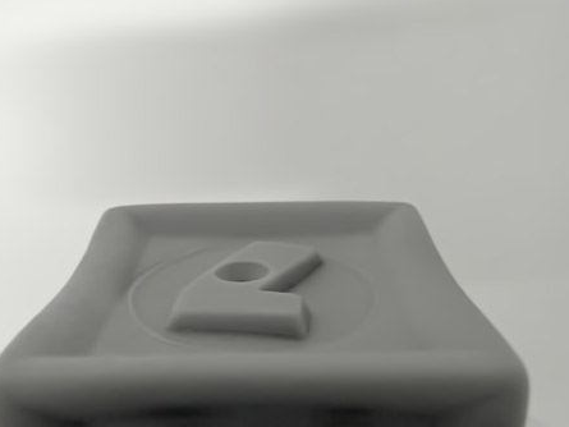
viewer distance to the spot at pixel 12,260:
0.18 metres
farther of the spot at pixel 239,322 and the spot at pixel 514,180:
the spot at pixel 514,180
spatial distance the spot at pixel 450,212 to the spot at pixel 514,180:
0.02 metres
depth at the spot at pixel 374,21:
0.16 metres
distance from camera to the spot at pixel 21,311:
0.18 metres
